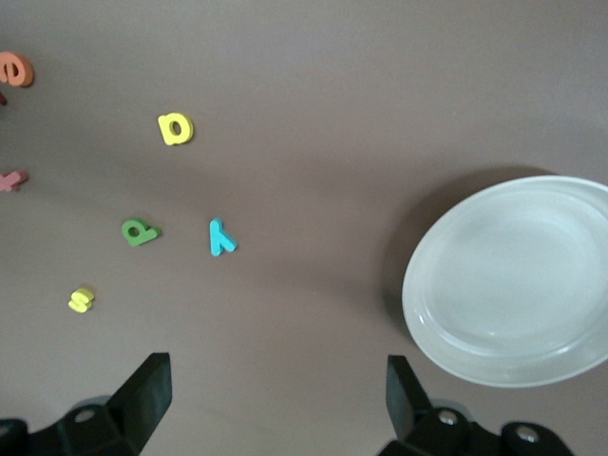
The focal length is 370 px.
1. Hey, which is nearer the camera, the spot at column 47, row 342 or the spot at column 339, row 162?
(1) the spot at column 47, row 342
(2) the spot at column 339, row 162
(2)
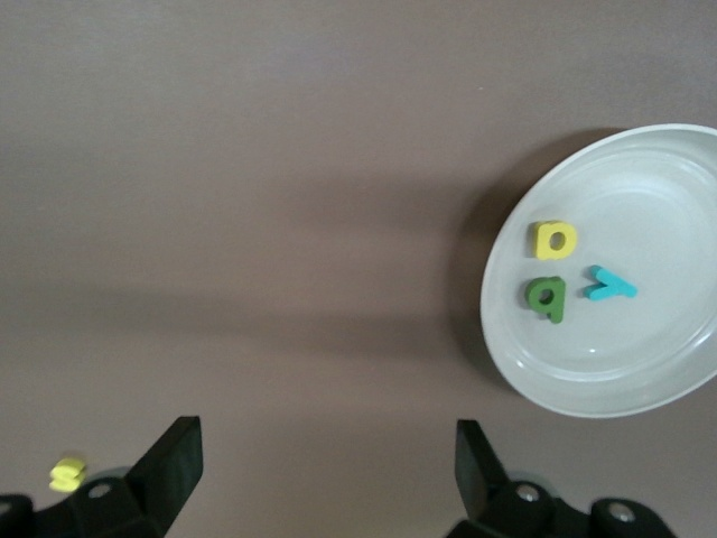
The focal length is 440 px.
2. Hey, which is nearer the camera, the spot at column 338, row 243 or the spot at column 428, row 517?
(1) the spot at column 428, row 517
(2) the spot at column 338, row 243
(2)
